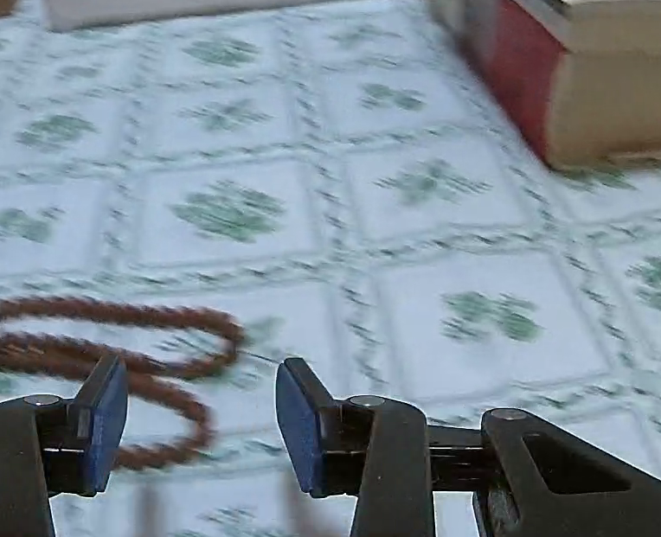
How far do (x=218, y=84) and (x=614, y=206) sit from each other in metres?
0.243

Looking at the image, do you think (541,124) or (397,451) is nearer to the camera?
(397,451)

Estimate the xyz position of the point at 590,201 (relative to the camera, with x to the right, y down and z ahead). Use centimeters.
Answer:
(12.9, -3.0, 29.9)

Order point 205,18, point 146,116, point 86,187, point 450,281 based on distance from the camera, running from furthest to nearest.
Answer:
point 205,18, point 146,116, point 86,187, point 450,281

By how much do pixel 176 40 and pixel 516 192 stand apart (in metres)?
0.271

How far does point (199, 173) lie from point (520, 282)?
6.45 inches

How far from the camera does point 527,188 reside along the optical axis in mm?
306

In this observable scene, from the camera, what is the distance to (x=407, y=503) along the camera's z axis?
0.071 meters

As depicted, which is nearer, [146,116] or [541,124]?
[541,124]

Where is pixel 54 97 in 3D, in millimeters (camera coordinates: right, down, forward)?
(-177, -111, 380)

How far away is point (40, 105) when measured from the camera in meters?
0.372

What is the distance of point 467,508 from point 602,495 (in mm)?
116

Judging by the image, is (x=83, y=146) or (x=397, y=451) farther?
(x=83, y=146)

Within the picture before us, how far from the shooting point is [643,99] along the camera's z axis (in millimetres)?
305

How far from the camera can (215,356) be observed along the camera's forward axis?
23.3cm

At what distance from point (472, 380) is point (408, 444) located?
14.4 centimetres

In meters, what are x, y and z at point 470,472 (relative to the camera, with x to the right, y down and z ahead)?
(0.021, 0.030, 0.090)

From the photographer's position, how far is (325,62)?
402mm

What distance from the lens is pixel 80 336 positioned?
236 millimetres

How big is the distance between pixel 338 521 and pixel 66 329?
13.1 centimetres

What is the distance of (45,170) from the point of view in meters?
0.317

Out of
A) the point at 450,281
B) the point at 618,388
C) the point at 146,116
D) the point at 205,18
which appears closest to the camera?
the point at 618,388

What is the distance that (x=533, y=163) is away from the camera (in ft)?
1.054
